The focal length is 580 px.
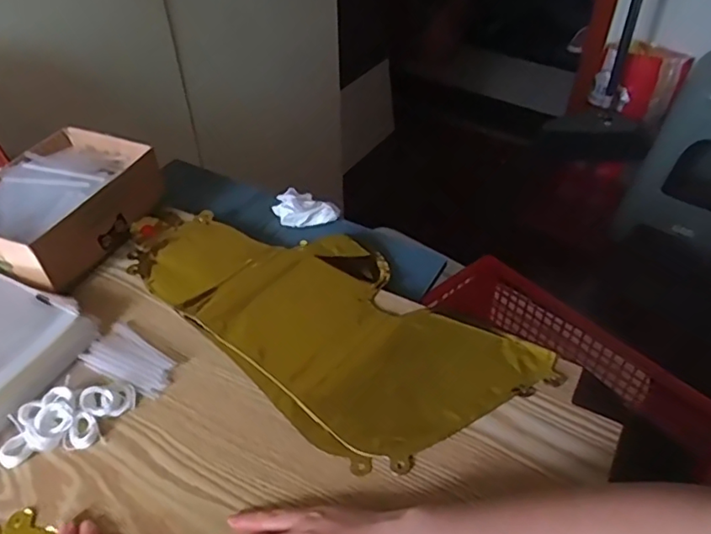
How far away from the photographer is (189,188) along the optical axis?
737 millimetres

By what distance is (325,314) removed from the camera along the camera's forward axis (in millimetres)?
554

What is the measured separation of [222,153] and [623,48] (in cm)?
136.0

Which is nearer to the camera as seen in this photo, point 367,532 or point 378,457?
point 367,532

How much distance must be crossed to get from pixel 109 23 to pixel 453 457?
0.813 m

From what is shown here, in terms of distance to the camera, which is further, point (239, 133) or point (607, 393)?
point (239, 133)

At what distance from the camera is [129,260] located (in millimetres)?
626

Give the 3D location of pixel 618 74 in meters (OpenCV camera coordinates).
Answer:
(0.937, -0.685, 2.062)

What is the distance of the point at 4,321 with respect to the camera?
53.1 cm

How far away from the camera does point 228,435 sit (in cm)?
47.2

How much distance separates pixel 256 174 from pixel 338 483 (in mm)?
1430

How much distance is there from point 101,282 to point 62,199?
0.299ft

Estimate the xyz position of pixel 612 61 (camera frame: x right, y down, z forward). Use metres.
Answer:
(0.888, -0.708, 2.000)

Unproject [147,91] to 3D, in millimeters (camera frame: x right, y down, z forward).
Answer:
(-342, -290, 964)

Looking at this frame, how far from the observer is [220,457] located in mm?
457

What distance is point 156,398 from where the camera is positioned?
0.495 metres

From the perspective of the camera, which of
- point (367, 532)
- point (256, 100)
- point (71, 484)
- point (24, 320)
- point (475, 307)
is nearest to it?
point (367, 532)

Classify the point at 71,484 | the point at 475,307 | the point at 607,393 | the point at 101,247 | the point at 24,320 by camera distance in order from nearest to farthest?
the point at 71,484 < the point at 24,320 < the point at 101,247 < the point at 607,393 < the point at 475,307

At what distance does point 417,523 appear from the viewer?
0.371m

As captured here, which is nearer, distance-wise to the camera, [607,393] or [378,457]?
[378,457]

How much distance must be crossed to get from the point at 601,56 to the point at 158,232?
188.6 cm

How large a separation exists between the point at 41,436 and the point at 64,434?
1.6cm

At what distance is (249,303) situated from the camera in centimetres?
56.1
